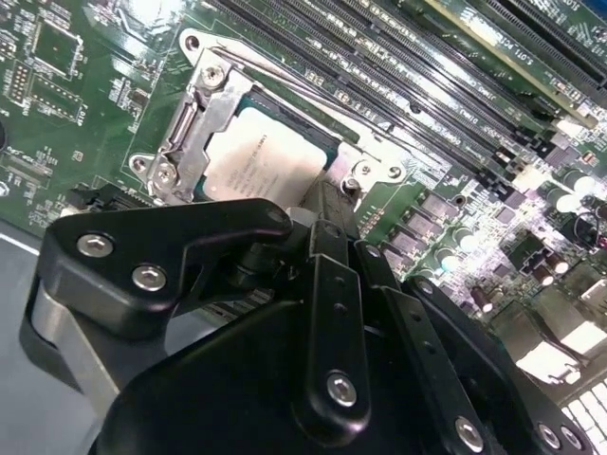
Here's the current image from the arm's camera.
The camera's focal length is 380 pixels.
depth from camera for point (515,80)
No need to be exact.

14 centimeters

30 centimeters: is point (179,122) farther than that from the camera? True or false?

false

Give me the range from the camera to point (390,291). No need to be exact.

10 centimeters

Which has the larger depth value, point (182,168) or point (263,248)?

point (182,168)

